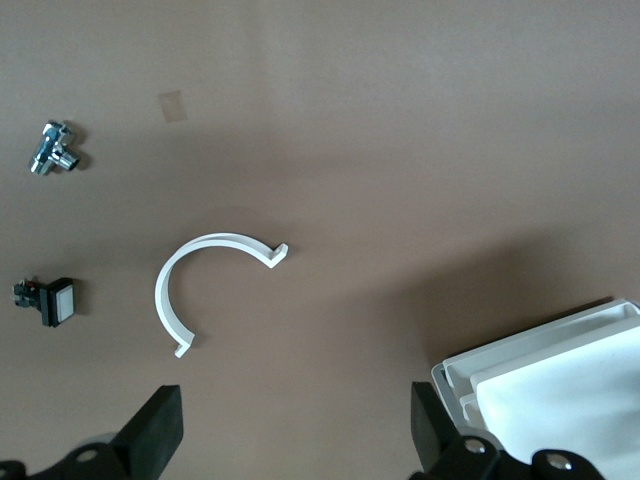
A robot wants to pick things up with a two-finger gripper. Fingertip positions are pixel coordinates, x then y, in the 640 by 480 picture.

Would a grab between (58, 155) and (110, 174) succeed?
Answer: No

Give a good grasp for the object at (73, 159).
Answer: [[33, 138], [88, 168]]

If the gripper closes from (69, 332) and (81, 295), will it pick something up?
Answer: No

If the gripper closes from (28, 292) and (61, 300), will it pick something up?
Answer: No

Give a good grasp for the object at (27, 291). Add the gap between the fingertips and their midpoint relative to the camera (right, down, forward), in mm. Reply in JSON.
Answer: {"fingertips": [[5, 290], [83, 302]], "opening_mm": 88, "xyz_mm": [-332, 63, 458]}

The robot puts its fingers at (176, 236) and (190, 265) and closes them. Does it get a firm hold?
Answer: Yes

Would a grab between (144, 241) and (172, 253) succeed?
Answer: No

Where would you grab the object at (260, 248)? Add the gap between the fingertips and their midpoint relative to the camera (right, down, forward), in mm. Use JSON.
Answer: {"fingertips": [[167, 246], [187, 262]], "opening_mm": 29, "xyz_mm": [-171, 12, 453]}

